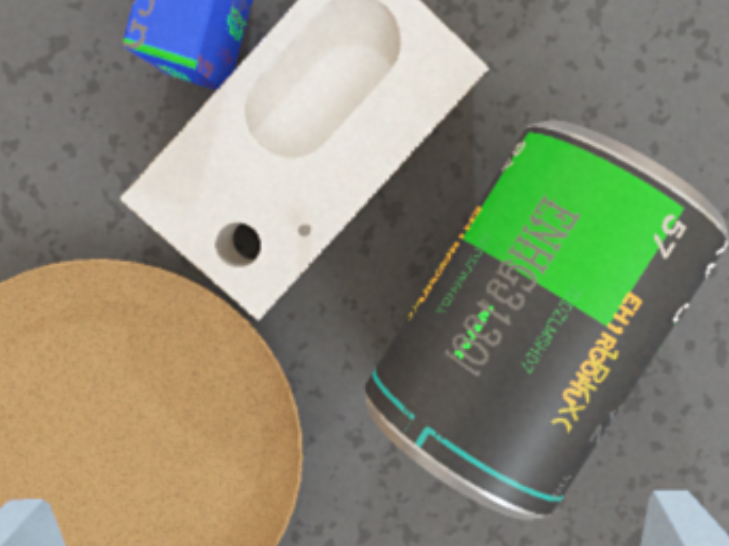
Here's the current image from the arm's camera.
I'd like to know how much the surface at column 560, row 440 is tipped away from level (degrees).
25°.
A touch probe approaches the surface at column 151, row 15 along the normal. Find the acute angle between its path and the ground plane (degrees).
90°.
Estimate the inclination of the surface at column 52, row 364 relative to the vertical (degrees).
90°.
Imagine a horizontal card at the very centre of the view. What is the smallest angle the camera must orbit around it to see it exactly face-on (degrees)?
6°.
